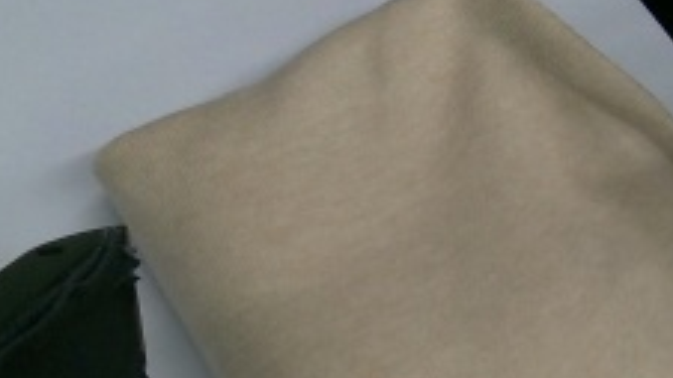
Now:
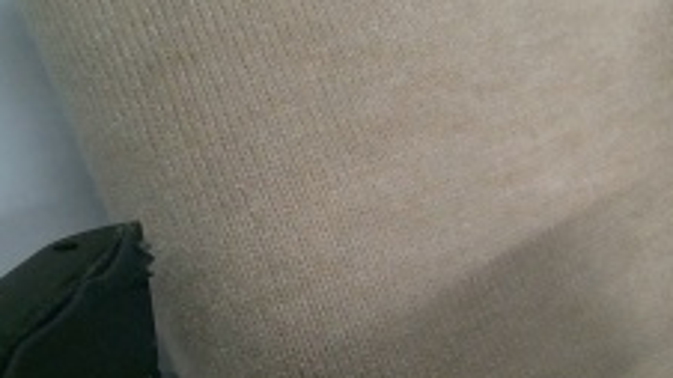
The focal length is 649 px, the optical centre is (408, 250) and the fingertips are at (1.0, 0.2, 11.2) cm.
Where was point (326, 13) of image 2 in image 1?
[253, 183]
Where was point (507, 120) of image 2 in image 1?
[352, 215]
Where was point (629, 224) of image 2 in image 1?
[429, 256]
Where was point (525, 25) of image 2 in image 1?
[359, 166]
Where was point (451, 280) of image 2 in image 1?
[327, 295]
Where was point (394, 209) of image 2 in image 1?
[295, 267]
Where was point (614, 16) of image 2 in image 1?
[413, 150]
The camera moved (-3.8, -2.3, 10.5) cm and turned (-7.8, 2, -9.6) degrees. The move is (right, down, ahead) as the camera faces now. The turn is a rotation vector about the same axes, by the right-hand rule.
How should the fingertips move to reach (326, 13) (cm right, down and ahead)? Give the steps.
In image 1: (253, 183)
Lens distortion: small
With the camera's turn undone = (253, 183) rotated by (7.8, -2, 9.6) degrees = (246, 63)
Parallax in x = 246 − 326 = -80 px
Pixels from centre = 246 − 408 = -162 px
Depth = (focal length × move right − pixels from centre × move ahead) / parallax = (649 × (-3.8) − (-162) × 10.5) / (-80) = (-2466.2 − (-1701)) / (-80) = -765.2 / (-80) = 9.6 cm
Right of the camera = (x − centre x) × depth / focal length = (326 − 408) × 9.6 / 649 = -1.2 cm
Down from the camera = (y − centre y) × depth / focal length = (13 − 250) × 9.6 / 649 = -3.5 cm
Offset = (right, down, depth) − fingertips = (-1.2, -3.5, 9.6) − (1.0, 0.2, 11.2) = (-2.2, -3.7, -1.6) cm
Between the fingers? no
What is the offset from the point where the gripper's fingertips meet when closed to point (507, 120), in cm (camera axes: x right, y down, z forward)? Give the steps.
In image 1: (352, 215)
Lens distortion: small
With the camera's turn undone = (352, 215) rotated by (7.8, -2, 9.6) degrees = (342, 114)
Parallax in x = 342 − 507 = -165 px
Pixels from centre = 342 − 408 = -66 px
Depth = (focal length × move right − pixels from centre × move ahead) / parallax = (649 × (-3.8) − (-66) × 10.5) / (-165) = (-2466.2 − (-693)) / (-165) = -1773.2 / (-165) = 10.7 cm
Right of the camera = (x − centre x) × depth / focal length = (507 − 408) × 10.7 / 649 = 1.6 cm
Down from the camera = (y − centre y) × depth / focal length = (120 − 250) × 10.7 / 649 = -2.1 cm
Offset = (right, down, depth) − fingertips = (1.6, -2.1, 10.7) − (1.0, 0.2, 11.2) = (0.6, -2.3, -0.5) cm
Between the fingers? no
